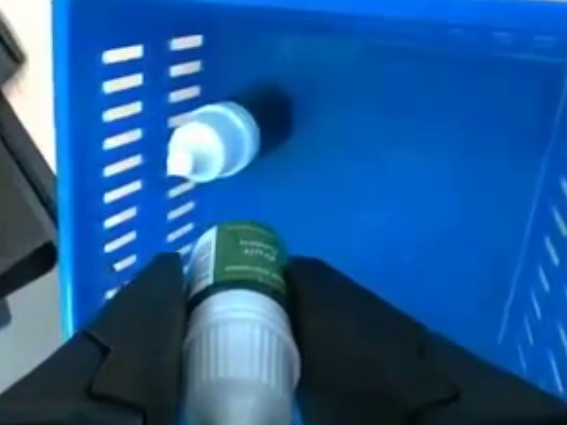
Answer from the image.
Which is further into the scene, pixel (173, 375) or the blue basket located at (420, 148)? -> The blue basket located at (420, 148) is farther.
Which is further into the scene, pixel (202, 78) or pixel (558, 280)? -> Pixel (202, 78) is farther.
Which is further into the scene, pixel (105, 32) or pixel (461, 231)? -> Pixel (461, 231) is farther.
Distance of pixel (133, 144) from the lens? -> The depth is 152 mm.
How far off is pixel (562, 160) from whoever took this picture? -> Its depth is about 155 mm.
